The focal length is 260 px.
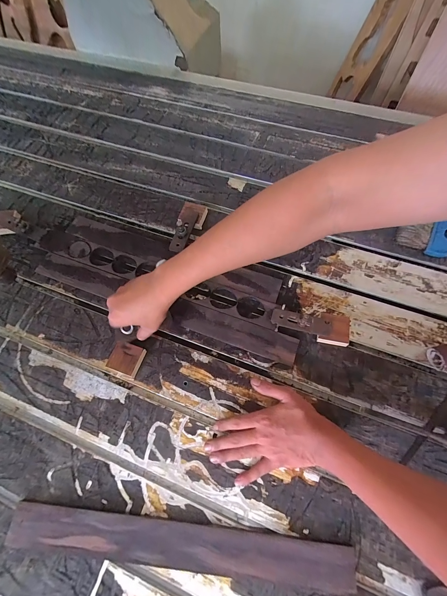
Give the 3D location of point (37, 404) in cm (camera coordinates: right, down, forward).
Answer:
(-30.8, 17.5, 42.6)

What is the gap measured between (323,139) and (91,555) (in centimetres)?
89.4

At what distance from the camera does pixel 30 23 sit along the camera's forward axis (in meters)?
1.302

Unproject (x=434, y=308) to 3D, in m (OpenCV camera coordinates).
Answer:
(0.379, 0.019, 0.464)

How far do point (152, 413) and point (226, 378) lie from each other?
0.129 m

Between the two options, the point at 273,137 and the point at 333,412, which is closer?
the point at 333,412

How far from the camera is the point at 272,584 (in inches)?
12.85

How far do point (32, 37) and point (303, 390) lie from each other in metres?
2.093

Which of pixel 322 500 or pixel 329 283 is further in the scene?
pixel 329 283

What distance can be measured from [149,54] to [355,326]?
3.176 feet

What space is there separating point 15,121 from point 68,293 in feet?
1.882

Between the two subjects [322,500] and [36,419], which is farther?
[36,419]

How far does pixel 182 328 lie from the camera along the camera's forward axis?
1.533 ft

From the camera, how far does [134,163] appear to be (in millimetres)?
632

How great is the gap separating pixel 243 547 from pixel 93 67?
1.200 meters

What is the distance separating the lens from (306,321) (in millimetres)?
438

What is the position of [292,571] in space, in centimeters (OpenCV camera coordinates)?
(8.7, 34.6, 32.7)

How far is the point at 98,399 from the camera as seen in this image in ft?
1.398

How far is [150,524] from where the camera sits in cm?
35.0

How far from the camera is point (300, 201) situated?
0.258 m

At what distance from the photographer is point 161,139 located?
658 mm

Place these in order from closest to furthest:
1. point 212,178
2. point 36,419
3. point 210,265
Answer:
point 210,265 → point 36,419 → point 212,178

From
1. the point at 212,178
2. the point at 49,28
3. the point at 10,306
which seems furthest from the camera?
the point at 49,28
